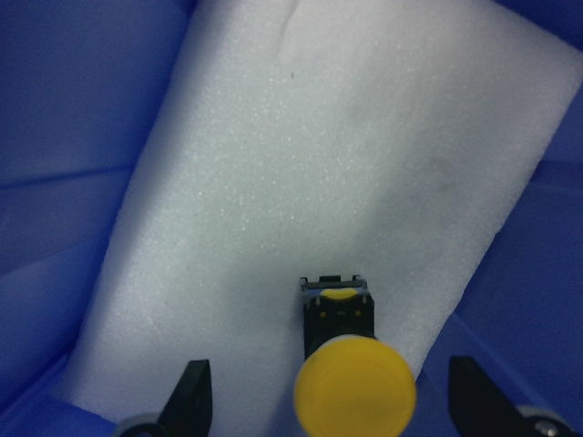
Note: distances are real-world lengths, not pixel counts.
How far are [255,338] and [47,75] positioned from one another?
5.62 inches

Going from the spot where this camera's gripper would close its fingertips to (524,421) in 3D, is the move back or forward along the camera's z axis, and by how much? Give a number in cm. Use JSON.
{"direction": "back", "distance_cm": 5.7}

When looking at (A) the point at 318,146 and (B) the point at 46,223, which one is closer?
(B) the point at 46,223

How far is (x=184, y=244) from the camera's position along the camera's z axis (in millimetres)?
198

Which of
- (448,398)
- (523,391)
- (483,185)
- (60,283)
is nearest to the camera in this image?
(448,398)

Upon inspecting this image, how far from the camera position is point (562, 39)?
0.19 metres

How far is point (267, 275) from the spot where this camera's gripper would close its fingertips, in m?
0.06

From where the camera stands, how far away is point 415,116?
19.2 cm

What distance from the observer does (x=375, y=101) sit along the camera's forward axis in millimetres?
190

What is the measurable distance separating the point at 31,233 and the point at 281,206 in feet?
0.33

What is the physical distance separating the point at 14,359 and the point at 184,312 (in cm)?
7.0

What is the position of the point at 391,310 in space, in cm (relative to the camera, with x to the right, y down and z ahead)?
(4.7, 4.4, 20.6)

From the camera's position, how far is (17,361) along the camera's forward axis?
0.559ft

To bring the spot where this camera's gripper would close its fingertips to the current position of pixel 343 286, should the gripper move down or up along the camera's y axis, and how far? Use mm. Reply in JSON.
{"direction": "up", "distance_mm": 29}

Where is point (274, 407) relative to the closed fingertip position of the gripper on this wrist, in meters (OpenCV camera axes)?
(-0.022, 0.037, 0.053)

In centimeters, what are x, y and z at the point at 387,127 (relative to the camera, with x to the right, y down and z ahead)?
(4.3, -4.2, 19.2)

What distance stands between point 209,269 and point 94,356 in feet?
0.24

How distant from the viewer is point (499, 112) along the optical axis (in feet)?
0.63

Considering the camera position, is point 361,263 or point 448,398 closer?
point 448,398

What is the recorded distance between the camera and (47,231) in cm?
14.6

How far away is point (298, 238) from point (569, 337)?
4.39 inches

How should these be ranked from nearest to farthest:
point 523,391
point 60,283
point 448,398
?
point 448,398 < point 523,391 < point 60,283

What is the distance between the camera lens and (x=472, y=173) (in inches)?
7.72

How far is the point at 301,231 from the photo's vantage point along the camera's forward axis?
0.20 metres

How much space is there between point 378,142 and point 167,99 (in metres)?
0.10

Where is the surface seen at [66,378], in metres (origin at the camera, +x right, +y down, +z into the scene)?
(-0.114, 0.079, 0.210)
